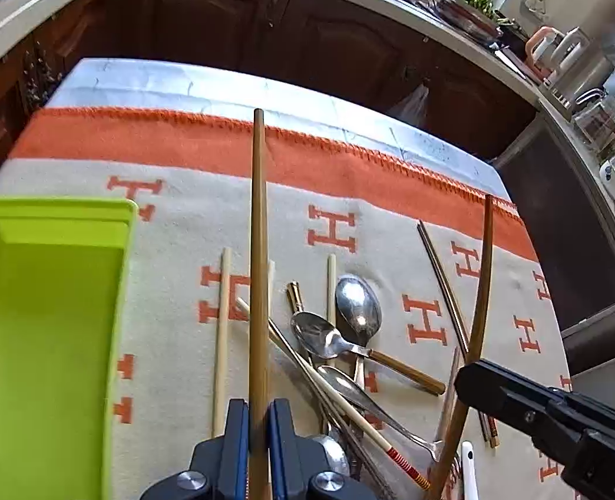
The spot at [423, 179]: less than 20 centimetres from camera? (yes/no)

no

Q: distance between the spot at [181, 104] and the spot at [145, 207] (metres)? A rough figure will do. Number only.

0.16

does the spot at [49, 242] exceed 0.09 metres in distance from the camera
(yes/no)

yes

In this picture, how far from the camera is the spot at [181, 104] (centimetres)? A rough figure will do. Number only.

36

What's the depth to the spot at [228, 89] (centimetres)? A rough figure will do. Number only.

40

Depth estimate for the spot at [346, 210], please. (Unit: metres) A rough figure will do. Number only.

0.34

